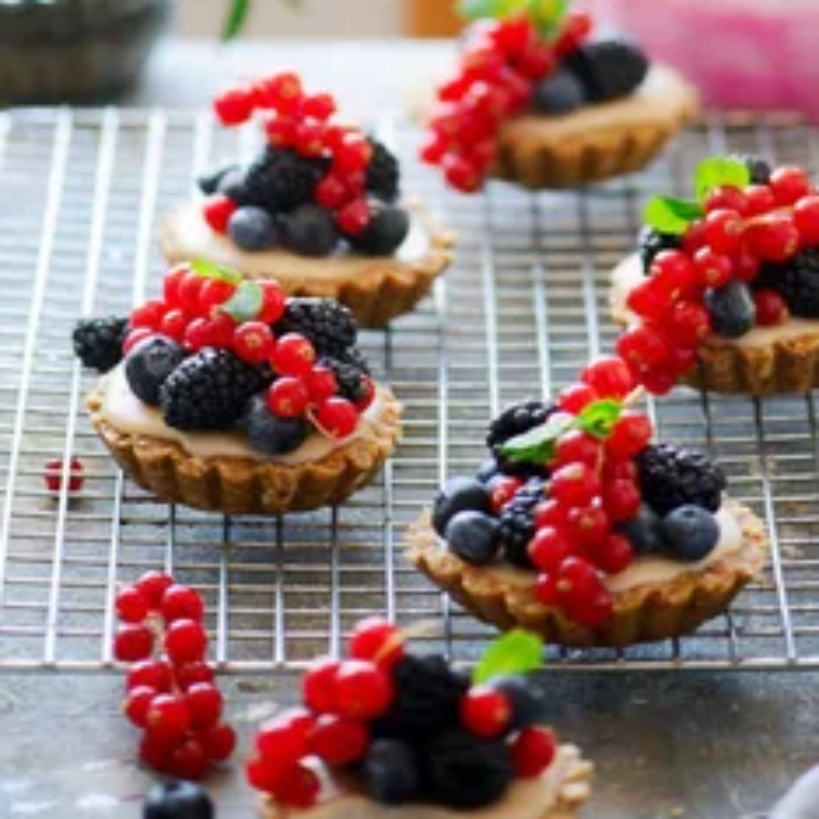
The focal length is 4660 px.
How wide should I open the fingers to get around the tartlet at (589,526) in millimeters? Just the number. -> 85
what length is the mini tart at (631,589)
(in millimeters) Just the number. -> 76
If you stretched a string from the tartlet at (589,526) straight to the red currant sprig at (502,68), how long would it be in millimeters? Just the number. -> 275
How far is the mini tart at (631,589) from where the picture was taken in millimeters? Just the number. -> 1127
